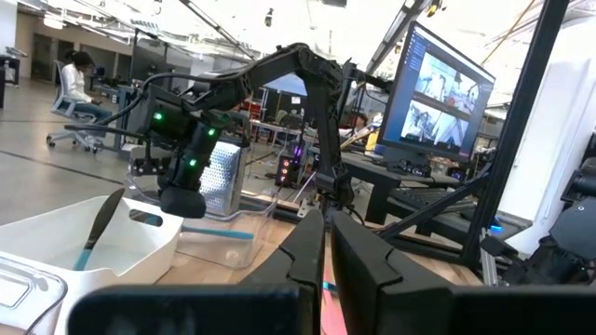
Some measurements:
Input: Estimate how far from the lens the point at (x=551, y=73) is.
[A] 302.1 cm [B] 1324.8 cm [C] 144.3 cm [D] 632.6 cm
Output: [A] 302.1 cm
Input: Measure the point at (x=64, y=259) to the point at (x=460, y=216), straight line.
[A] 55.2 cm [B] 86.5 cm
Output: [B] 86.5 cm
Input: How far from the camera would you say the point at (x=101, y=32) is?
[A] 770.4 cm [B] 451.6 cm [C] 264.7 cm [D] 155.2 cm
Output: [B] 451.6 cm
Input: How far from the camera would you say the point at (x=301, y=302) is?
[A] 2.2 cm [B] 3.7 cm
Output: [B] 3.7 cm
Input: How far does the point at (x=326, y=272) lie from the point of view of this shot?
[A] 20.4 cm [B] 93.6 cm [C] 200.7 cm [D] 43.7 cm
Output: [D] 43.7 cm
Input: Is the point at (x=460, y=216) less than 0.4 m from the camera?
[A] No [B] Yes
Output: [A] No
